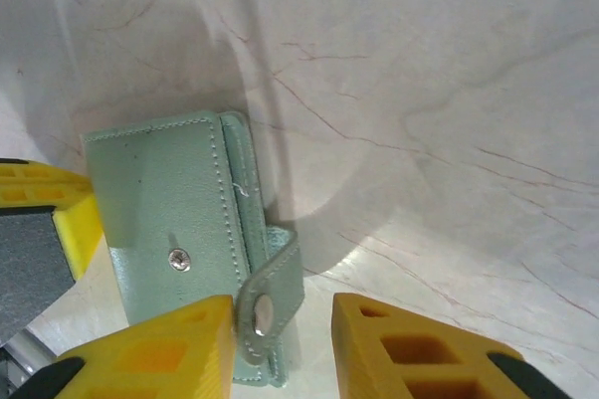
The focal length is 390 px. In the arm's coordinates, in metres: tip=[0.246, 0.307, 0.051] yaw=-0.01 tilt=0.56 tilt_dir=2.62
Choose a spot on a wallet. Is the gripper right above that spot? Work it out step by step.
Wallet: at (175, 179)
Where the gripper would land: (341, 252)
Gap right in the image ≈ -0.056 m
Gap up in the image ≈ 0.022 m
Image right, in the arm's axes = (cos(yaw), sin(yaw)) = (cos(-0.01), sin(-0.01)) = (1.000, -0.010)
Image up, in the arm's axes = (-sin(yaw), cos(yaw)) = (0.010, 1.000)
Move = gap right × image right + gap up × image up = -0.056 × (1.000, -0.010) + 0.022 × (0.010, 1.000) = (-0.056, 0.023) m
New position = tip + move = (0.246, 0.307) + (-0.056, 0.023) = (0.190, 0.330) m
Length of the move = √((-0.056)² + 0.023²) = 0.061 m
Lined up (within 0.02 m)? 0.061 ≥ 0.02, so no
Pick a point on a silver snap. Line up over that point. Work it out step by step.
Silver snap: at (264, 306)
Where the gripper would land: (341, 252)
Gap right in the image ≈ -0.012 m
Gap up in the image ≈ -0.006 m
Image right, in the arm's axes = (cos(yaw), sin(yaw)) = (cos(-0.01), sin(-0.01)) = (1.000, -0.010)
Image up, in the arm's axes = (-sin(yaw), cos(yaw)) = (0.010, 1.000)
Move = gap right × image right + gap up × image up = -0.012 × (1.000, -0.010) + (-0.006) × (0.010, 1.000) = (-0.012, -0.006) m
New position = tip + move = (0.246, 0.307) + (-0.012, -0.006) = (0.234, 0.301) m
Length of the move = √((-0.012)² + (-0.006)²) = 0.013 m
Lined up already (within 0.02 m)? 0.013 < 0.02, so yes
